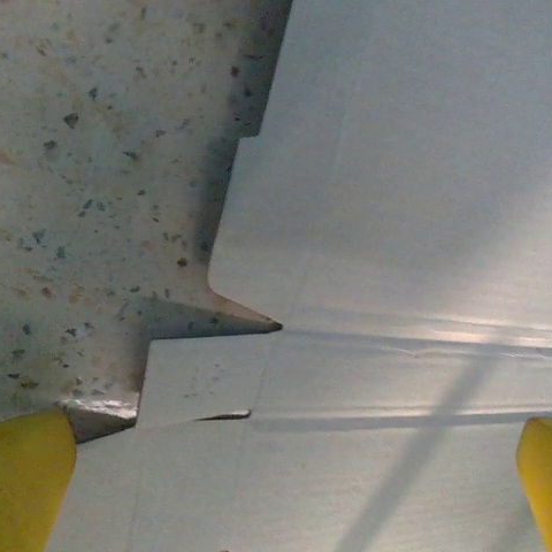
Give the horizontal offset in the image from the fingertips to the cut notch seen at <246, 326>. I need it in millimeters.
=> 13 mm left or so.
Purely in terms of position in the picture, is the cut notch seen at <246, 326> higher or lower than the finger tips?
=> In the picture, the cut notch seen at <246, 326> appears higher than the finger tips.
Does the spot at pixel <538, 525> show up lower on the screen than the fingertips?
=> Yes.
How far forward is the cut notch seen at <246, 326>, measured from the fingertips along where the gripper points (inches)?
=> About 1.3 in along the axis.
